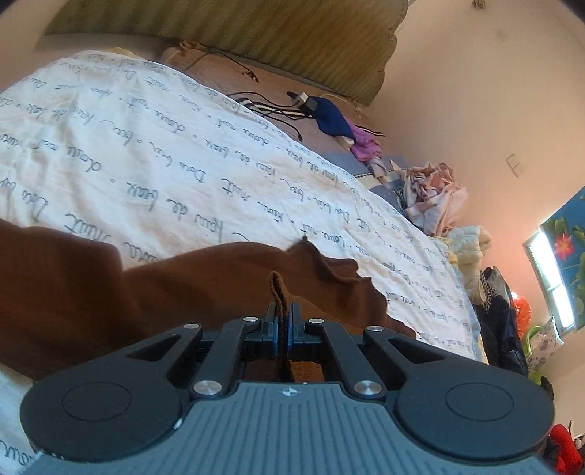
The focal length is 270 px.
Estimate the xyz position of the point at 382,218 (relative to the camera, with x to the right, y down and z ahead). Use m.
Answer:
(0.215, -0.060, 0.590)

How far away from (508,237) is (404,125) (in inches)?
50.44

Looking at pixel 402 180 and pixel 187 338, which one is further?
pixel 402 180

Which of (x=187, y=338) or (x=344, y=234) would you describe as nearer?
(x=187, y=338)

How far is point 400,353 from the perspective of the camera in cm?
7.5

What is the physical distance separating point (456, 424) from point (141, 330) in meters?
0.20

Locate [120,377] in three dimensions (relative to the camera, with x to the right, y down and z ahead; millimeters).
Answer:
(-44, 35, 56)

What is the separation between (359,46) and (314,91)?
1.362 feet

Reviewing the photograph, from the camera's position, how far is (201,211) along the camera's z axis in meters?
0.28

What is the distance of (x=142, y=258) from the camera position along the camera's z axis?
0.703 feet

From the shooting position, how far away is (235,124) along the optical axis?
0.41 m

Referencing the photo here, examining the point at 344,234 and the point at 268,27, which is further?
the point at 268,27

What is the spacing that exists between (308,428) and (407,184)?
1.19 meters

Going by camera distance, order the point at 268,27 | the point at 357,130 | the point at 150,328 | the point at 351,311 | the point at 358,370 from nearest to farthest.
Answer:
the point at 358,370, the point at 150,328, the point at 351,311, the point at 268,27, the point at 357,130

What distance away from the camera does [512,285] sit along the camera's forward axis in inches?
69.41

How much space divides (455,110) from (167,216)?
2274mm

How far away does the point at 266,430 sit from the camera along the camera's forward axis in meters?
0.05

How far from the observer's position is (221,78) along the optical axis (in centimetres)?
64.9

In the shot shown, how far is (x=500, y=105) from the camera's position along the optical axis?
1442 mm

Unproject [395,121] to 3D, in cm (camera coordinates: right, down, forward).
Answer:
(88.3, -100.7, 195.0)

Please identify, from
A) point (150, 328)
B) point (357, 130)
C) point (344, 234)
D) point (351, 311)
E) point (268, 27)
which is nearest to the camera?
point (150, 328)

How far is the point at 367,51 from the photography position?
1.24 meters

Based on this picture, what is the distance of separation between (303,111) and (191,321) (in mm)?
842
